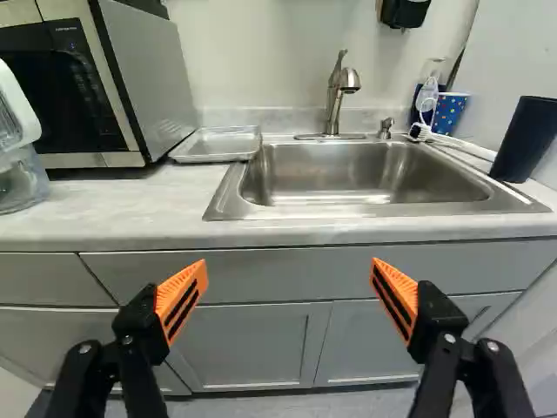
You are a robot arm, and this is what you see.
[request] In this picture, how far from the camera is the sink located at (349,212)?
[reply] 364 millimeters
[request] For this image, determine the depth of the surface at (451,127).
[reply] 672 millimeters
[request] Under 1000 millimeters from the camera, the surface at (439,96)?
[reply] yep
